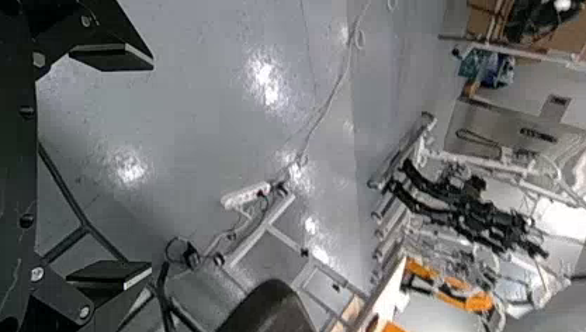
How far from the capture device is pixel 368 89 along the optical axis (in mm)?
1911

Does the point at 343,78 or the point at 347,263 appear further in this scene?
the point at 347,263

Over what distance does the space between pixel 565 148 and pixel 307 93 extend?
3790 mm

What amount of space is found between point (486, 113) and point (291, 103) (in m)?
3.610

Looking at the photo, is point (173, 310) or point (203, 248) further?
point (203, 248)

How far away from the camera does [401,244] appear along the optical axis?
15.922 feet

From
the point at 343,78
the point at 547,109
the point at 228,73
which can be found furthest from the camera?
the point at 547,109

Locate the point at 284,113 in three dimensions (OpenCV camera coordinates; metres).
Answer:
(-0.038, -0.236, 1.363)

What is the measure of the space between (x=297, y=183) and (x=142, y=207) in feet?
2.889

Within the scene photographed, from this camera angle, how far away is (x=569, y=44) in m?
2.897

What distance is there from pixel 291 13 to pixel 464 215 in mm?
2299

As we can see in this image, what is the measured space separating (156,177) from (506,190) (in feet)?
17.217

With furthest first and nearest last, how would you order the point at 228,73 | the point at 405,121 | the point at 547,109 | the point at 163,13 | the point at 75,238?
1. the point at 547,109
2. the point at 405,121
3. the point at 228,73
4. the point at 163,13
5. the point at 75,238

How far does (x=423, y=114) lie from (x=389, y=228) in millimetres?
1465

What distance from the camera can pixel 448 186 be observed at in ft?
8.667

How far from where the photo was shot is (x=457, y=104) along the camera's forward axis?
13.443ft

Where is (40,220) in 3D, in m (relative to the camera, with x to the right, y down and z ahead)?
(-0.653, 0.140, 0.776)

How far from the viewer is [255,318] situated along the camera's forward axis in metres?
0.288

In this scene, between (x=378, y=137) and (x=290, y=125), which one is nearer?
(x=290, y=125)

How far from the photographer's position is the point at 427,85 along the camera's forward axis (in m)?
2.797

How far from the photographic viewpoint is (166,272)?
1.094m

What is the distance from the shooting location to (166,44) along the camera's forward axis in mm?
840

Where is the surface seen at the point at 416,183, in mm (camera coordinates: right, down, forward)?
(1134, 161, 2786)
